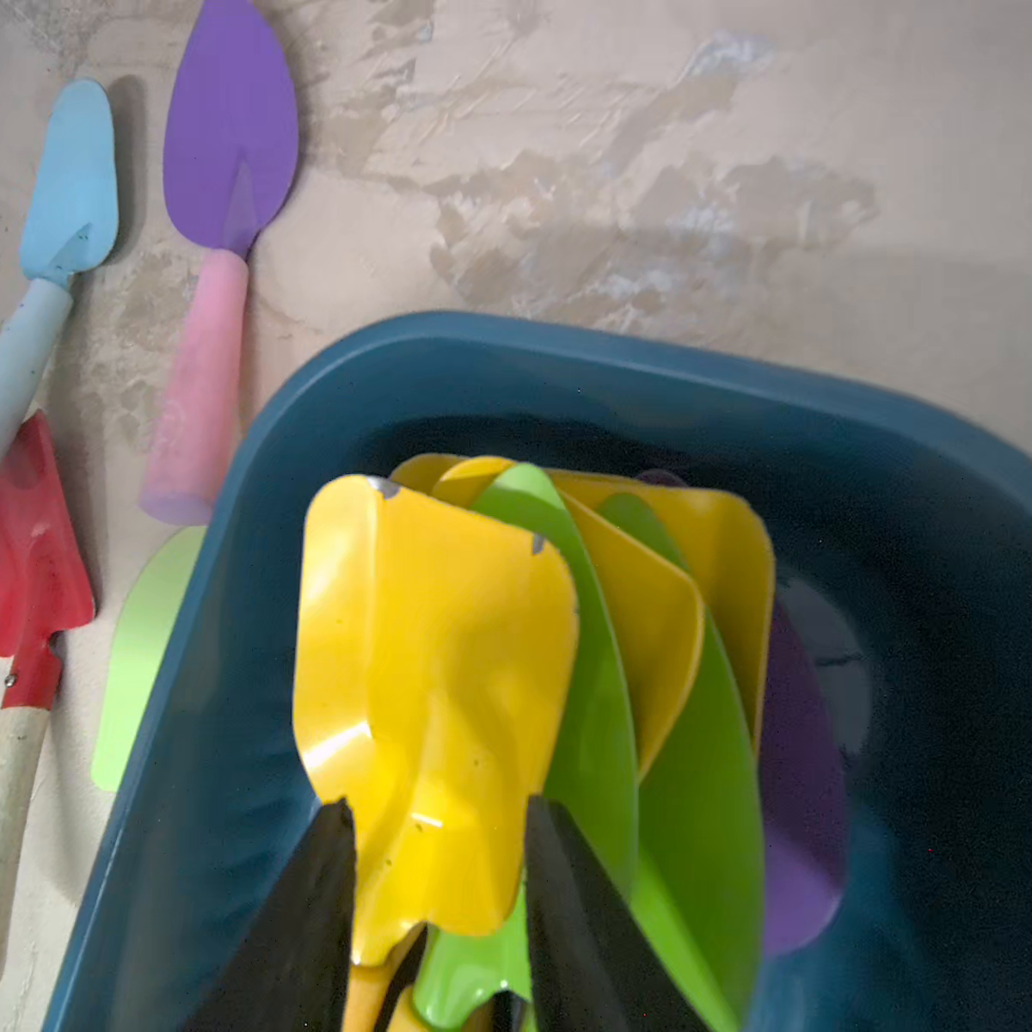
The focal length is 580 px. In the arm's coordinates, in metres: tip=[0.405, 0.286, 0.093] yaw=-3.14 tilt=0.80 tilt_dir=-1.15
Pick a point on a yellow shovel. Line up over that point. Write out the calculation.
Yellow shovel: at (435, 681)
Spot straight below the gripper: (484, 811)
Offset right in the image ≈ -0.009 m
Offset up in the image ≈ 0.024 m
Image right, in the arm's axes = (cos(yaw), sin(yaw)) = (cos(-3.14), sin(-3.14)) = (-1.000, -0.002)
Image up, in the arm's axes = (-sin(yaw), cos(yaw)) = (0.002, -1.000)
Move = offset right × image right + offset up × image up = -0.009 × (-1.000, -0.002) + 0.024 × (0.002, -1.000) = (0.009, -0.024) m
Target = tip + move = (0.405, 0.286) + (0.009, -0.024) = (0.414, 0.262) m
Distance to move = √(0.009² + (-0.024)²) = 0.026 m
Already lined up (within 0.02 m)? 0.026 ≥ 0.02, so no
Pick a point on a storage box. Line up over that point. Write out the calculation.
Storage box: at (960, 466)
Spot straight below the gripper: (484, 811)
Offset right in the image ≈ 0.079 m
Offset up in the image ≈ 0.053 m
Image right, in the arm's axes = (cos(yaw), sin(yaw)) = (cos(-3.14), sin(-3.14)) = (-1.000, -0.002)
Image up, in the arm's axes = (-sin(yaw), cos(yaw)) = (0.002, -1.000)
Move = offset right × image right + offset up × image up = 0.079 × (-1.000, -0.002) + 0.053 × (0.002, -1.000) = (-0.079, -0.053) m
Target = tip + move = (0.405, 0.286) + (-0.079, -0.053) = (0.326, 0.233) m
Distance to move = √((-0.079)² + (-0.053)²) = 0.095 m
Already lined up (within 0.02 m)? 0.095 ≥ 0.02, so no
